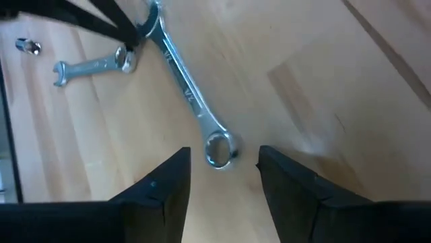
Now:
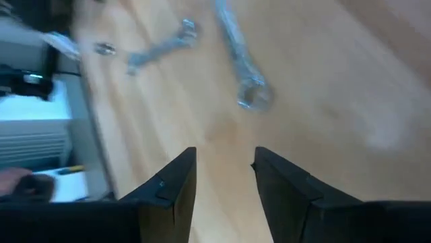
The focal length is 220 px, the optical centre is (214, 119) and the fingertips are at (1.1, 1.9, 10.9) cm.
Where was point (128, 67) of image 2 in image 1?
[56, 76]
